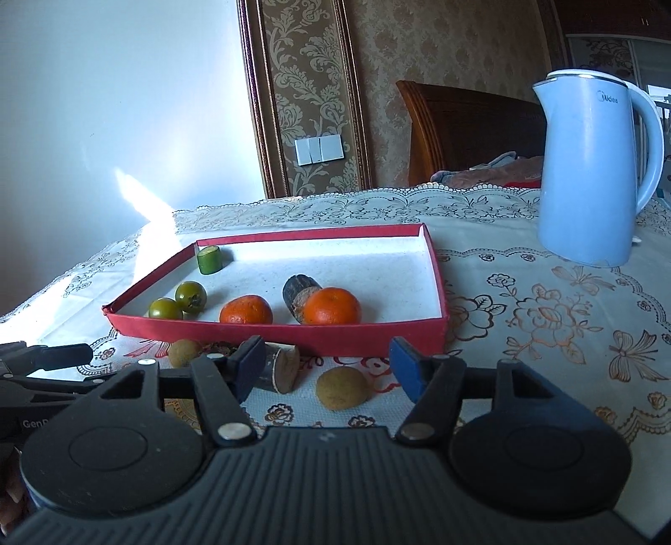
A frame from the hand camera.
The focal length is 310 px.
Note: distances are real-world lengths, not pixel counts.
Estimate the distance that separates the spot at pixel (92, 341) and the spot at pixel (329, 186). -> 928 millimeters
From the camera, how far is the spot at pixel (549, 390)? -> 61 millimeters
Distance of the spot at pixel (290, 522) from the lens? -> 34 millimeters
